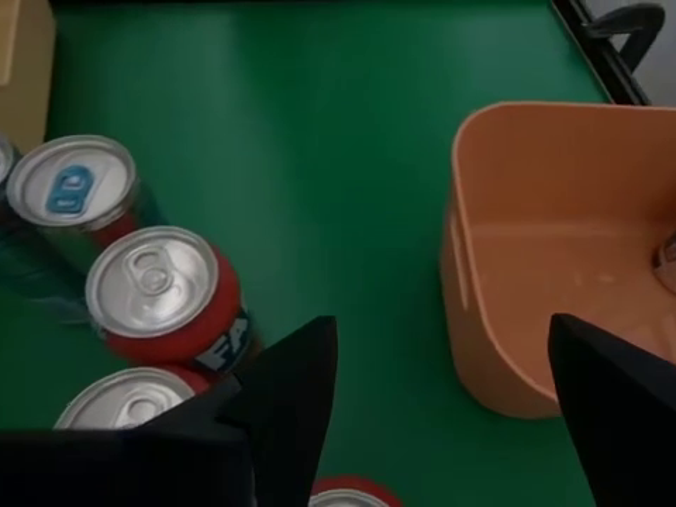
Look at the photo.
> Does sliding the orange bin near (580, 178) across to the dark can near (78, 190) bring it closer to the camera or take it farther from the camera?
Closer.
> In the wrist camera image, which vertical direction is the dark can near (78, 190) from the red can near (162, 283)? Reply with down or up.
Up.
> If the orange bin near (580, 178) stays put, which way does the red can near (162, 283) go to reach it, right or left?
Right.
